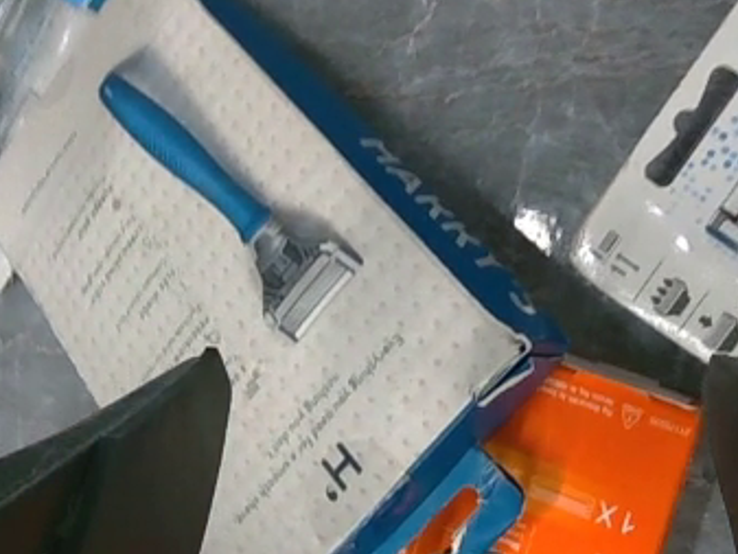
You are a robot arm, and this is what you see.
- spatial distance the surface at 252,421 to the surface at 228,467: 1.5 centimeters.
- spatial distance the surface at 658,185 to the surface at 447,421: 8.4 centimeters.
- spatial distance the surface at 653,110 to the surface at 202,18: 14.0 centimeters.
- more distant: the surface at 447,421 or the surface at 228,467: The surface at 228,467.
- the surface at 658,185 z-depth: 22.2 centimeters.
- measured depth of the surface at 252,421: 23.9 centimeters.
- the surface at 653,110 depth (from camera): 24.2 centimeters.
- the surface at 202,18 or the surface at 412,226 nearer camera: The surface at 412,226.
